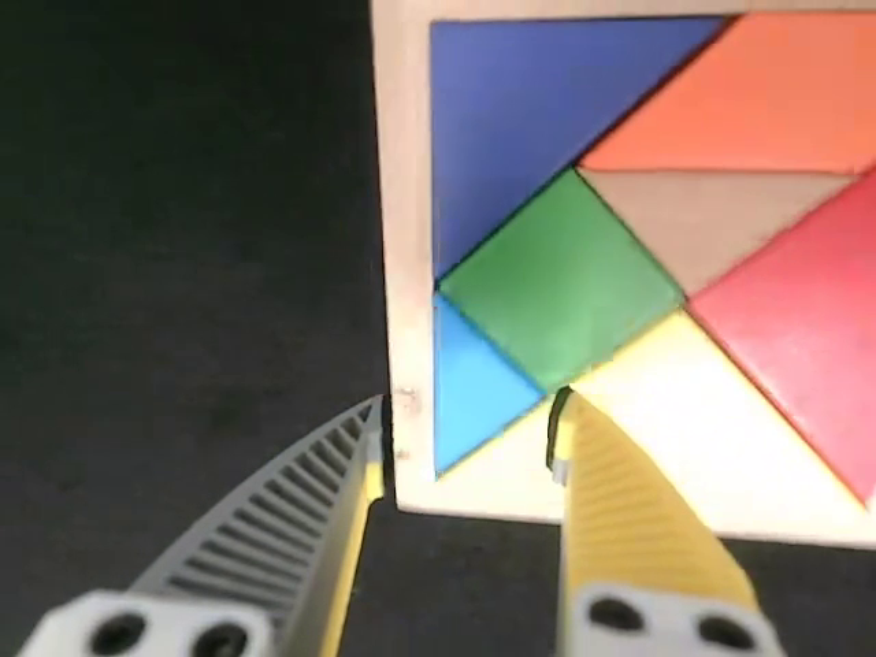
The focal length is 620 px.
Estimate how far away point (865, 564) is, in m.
0.157
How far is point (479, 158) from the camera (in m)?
0.125
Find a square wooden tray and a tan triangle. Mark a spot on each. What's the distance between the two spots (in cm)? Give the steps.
Square wooden tray: at (398, 205), depth: about 13.2 cm
Tan triangle: at (712, 219), depth: about 12.3 cm
Gap across the image: about 6.2 cm
Depth gap = 13.2 - 12.3 = 0.9 cm
Straight-line distance = sqrt(gap across the image^2 + depth gap^2) = sqrt(6.2^2 + 0.9^2) = 6.3 cm
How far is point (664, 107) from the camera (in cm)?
11.5
